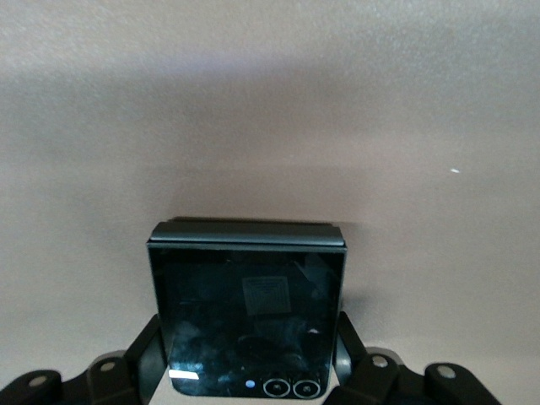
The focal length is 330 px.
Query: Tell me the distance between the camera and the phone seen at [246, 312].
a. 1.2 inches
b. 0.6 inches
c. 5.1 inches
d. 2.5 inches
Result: c
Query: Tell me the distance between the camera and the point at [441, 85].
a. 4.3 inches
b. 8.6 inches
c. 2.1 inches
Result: a
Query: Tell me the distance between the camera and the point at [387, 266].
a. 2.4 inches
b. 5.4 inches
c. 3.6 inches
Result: b
